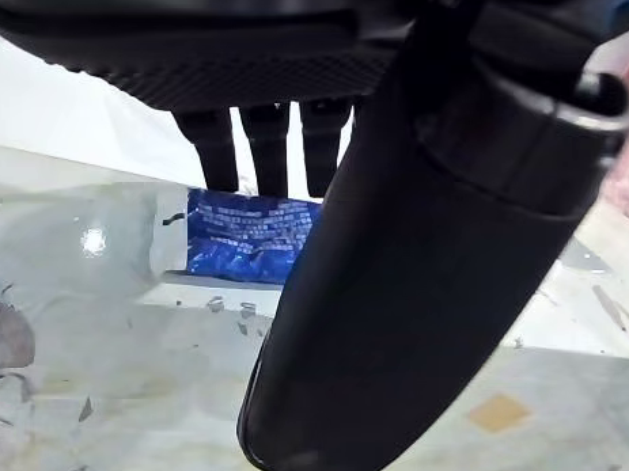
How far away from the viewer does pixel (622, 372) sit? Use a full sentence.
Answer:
Pixel (622, 372) sits 20.7 cm from the camera.
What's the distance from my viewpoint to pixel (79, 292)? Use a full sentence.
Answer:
From where the picture was taken, pixel (79, 292) is about 12.5 cm away.
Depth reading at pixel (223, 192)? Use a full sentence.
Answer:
From the lens, pixel (223, 192) is about 16.8 cm away.
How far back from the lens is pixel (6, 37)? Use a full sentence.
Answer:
Pixel (6, 37) lies at roughly 5.3 cm from the camera.
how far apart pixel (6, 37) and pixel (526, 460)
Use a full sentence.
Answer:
distance from pixel (6, 37) to pixel (526, 460) is roughly 29.8 cm
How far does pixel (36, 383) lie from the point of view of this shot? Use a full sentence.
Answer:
The camera sees pixel (36, 383) at a depth of 14.1 cm.
